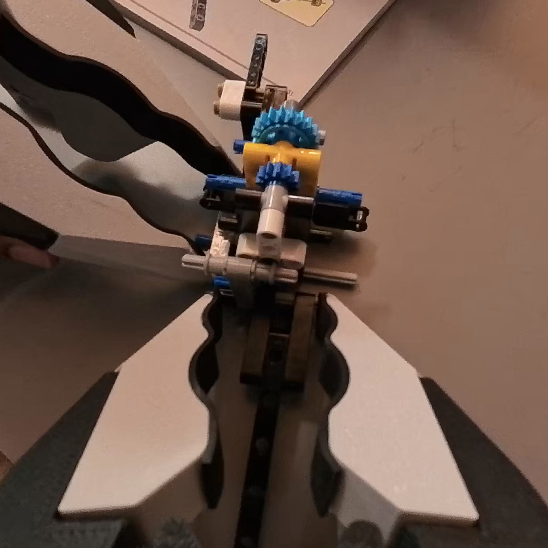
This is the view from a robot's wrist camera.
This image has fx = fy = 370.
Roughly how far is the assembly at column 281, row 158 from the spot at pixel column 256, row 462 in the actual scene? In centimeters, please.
10.6

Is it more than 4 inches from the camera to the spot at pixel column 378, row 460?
no

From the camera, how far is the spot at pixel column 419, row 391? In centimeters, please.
8.4

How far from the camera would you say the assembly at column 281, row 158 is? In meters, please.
0.120

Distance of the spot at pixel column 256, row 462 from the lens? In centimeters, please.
12.9

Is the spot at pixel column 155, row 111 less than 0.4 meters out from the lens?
yes

